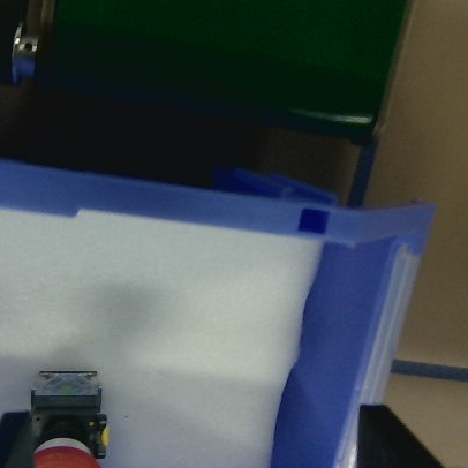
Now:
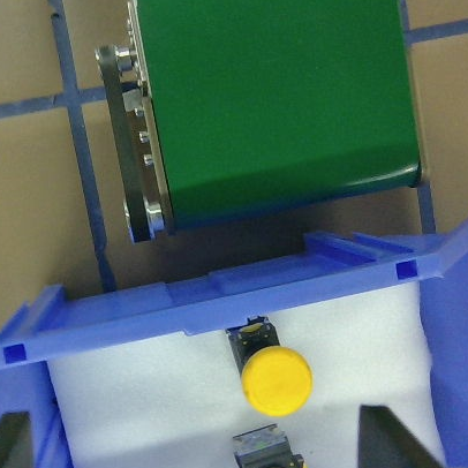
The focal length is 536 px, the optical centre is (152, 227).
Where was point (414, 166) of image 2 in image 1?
[368, 117]
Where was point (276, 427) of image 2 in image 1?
[95, 375]
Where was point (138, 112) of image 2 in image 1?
out of view
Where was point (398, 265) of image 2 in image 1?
[305, 212]
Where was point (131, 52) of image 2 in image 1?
out of view
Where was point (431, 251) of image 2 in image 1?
[353, 209]
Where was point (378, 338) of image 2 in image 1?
[249, 314]
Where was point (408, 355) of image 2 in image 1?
[273, 344]
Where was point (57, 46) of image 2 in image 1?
out of view
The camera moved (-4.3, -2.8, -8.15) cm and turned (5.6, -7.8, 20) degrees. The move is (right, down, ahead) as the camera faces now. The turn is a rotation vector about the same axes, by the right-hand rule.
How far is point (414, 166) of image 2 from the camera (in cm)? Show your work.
Match in image 1: (368, 117)
Lens distortion: small
Without the rotation = (368, 117) rotated by (-5.6, 7.8, -20) degrees = (406, 82)
Shift in y = 82 - 166 = -84 px
Pixels from centre = 82 - 227 = -145 px
Depth = (focal length × move down - pixels from centre × move ahead) / shift = (536 × (-2.8) - (-145) × (-8.15)) / (-84) = (-1500.8 - 1181.75) / (-84) = -2682.55 / (-84) = 31.9 cm
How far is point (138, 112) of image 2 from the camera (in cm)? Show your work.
Match in image 1: out of view, so can't triangulate
Estimated depth ≈ 31.6 cm
